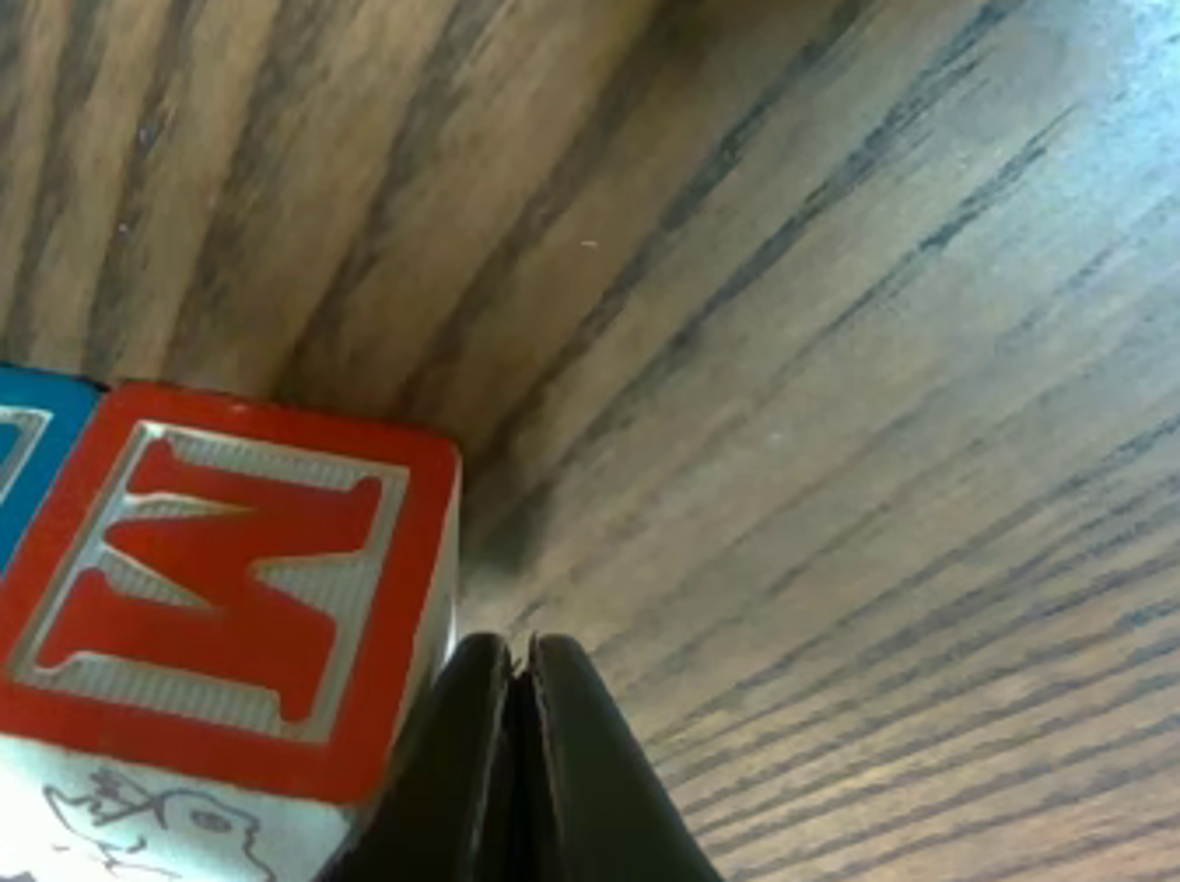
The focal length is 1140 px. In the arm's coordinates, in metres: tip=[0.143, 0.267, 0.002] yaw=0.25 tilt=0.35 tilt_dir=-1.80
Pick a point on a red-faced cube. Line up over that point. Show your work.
Red-faced cube: at (194, 666)
Spot straight below the gripper: (527, 577)
Gap right in the picture ~ -0.019 m
Gap up in the picture ~ 0.019 m, after correcting for the viewing angle (in raw pixels, the point is below the landing spot)
Picture right, in the arm's axes = (cos(yaw), sin(yaw)) = (cos(0.25), sin(0.25)) = (0.969, 0.247)
Picture up, in the arm's axes = (-sin(yaw), cos(yaw)) = (-0.247, 0.969)
Move = gap right * picture right + gap up * picture up = -0.019 * (0.969, 0.247) + 0.019 * (-0.247, 0.969) = (-0.023, 0.014) m
Target = tip + move = (0.143, 0.267) + (-0.023, 0.014) = (0.120, 0.281) m
Distance to move = sqrt((-0.023)**2 + 0.014**2) = 0.027 m
Lined up already (within 0.02 m)? 0.027 >= 0.02, so no
